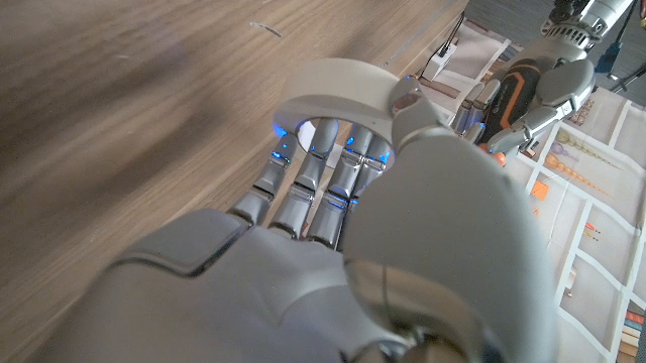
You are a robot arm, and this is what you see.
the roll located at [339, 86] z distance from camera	122 mm.
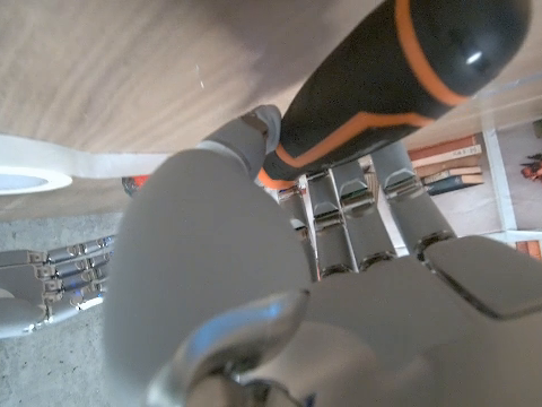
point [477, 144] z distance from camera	473 mm.
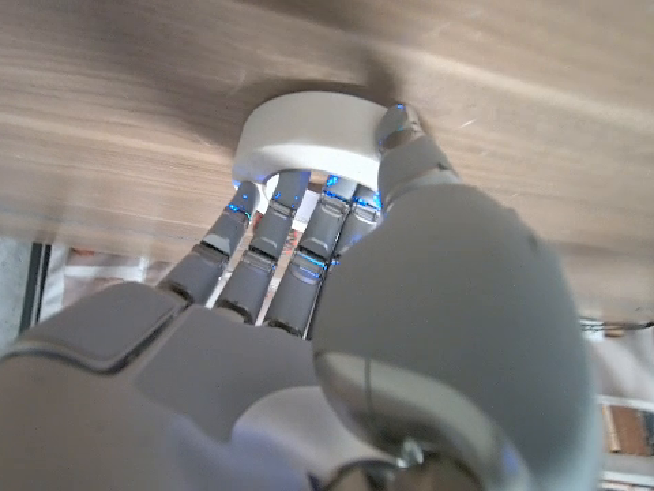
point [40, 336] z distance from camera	51 mm.
